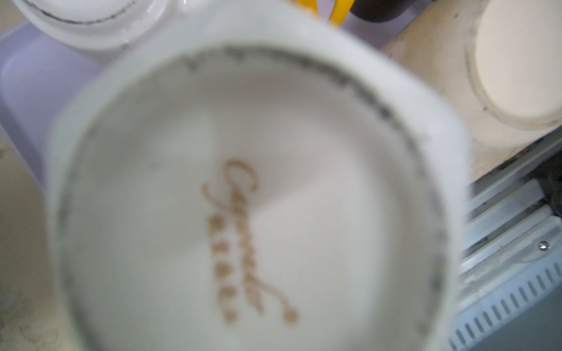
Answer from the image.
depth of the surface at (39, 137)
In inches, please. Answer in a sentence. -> The z-distance from the camera to the surface at (39, 137) is 6.6 in.
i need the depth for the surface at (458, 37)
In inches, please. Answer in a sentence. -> The distance from the camera to the surface at (458, 37) is 3.6 in.
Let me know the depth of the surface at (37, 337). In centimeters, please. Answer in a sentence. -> The surface at (37, 337) sits 18.3 cm from the camera.
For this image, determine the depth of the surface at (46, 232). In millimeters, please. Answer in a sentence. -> The camera sees the surface at (46, 232) at a depth of 177 mm.
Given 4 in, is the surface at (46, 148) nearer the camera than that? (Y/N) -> N.
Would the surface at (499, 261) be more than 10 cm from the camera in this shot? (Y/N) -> Y.
